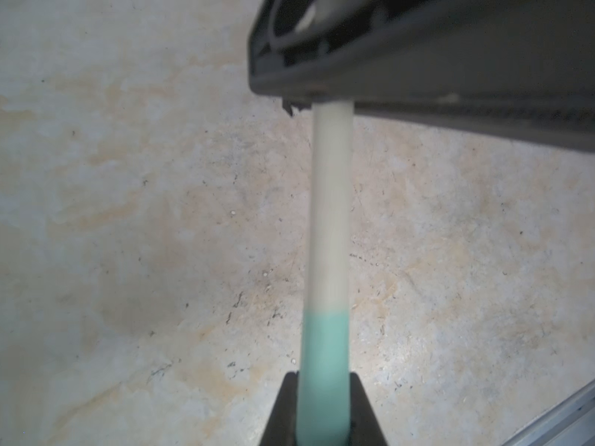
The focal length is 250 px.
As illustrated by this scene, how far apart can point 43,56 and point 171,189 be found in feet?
0.53

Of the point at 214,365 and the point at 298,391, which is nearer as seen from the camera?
the point at 298,391

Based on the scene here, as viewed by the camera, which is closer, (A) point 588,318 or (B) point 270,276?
(B) point 270,276

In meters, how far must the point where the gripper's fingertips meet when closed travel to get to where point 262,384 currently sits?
0.15

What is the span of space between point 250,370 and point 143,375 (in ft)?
0.28

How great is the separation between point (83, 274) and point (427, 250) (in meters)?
0.32

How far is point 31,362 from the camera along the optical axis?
20.5cm

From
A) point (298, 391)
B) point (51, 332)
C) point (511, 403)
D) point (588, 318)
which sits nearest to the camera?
point (298, 391)

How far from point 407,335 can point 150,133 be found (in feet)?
1.00

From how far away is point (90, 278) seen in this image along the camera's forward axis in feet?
0.72

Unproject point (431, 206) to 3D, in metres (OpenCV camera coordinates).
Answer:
(0.146, -0.016, 0.261)

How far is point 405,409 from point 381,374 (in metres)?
0.04

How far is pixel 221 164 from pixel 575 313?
41.2cm

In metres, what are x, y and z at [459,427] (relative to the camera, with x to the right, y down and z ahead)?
(0.157, 0.186, 0.222)

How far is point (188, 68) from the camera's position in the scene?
0.26 m

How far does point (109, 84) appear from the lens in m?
0.25

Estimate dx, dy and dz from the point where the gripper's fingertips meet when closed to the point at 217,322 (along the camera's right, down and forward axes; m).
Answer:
(-0.076, 0.027, 0.130)

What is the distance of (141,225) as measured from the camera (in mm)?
232

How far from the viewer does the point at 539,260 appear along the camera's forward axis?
0.862ft

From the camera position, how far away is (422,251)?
251 millimetres

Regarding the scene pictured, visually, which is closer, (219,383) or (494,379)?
(219,383)

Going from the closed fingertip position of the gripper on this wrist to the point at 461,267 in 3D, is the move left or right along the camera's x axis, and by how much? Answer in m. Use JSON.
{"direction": "right", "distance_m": 0.168}

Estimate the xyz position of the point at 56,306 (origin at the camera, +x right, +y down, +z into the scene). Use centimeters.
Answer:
(-19.5, 6.4, 21.4)

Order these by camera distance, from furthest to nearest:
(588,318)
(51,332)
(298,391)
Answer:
(588,318), (51,332), (298,391)

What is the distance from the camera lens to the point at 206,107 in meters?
0.26

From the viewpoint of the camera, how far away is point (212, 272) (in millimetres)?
229

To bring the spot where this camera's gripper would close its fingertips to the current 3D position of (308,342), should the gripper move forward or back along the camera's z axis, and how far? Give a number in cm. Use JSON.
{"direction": "back", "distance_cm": 2.8}
